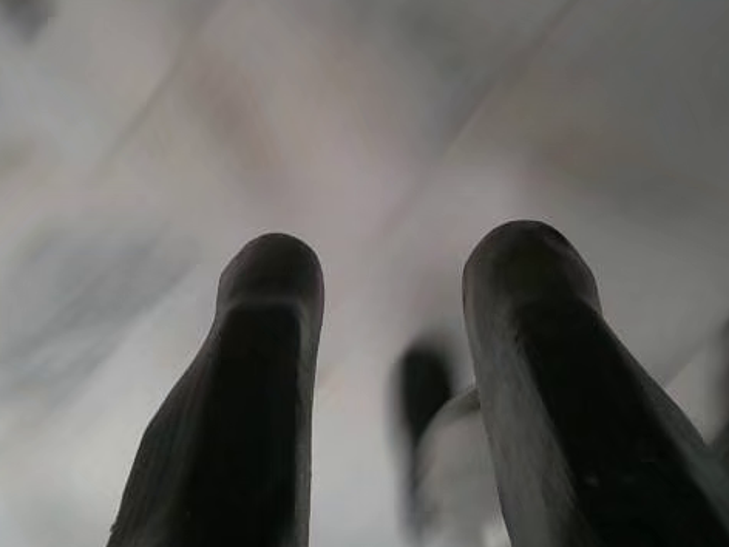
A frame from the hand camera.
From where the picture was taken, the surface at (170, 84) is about 23.8 in away.
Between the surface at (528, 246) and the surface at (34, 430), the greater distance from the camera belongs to the surface at (34, 430).
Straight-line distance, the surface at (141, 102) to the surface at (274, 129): 5.4 in.
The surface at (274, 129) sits 23.6 in from the camera.
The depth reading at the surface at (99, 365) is 24.6 in.
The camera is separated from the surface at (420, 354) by 24.0 in.
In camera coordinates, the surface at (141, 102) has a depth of 24.0 in.
